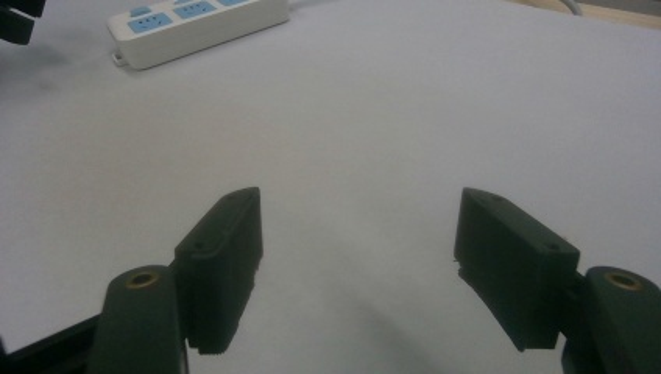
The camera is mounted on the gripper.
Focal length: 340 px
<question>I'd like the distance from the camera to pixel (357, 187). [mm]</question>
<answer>approximately 190 mm</answer>
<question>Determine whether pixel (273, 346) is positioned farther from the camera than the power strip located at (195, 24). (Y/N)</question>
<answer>N</answer>
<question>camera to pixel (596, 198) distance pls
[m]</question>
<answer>approximately 0.176 m</answer>
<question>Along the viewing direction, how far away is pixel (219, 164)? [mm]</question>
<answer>approximately 207 mm</answer>
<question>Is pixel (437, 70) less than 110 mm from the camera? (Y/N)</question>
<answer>N</answer>
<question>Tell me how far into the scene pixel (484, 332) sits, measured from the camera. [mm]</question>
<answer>approximately 136 mm</answer>
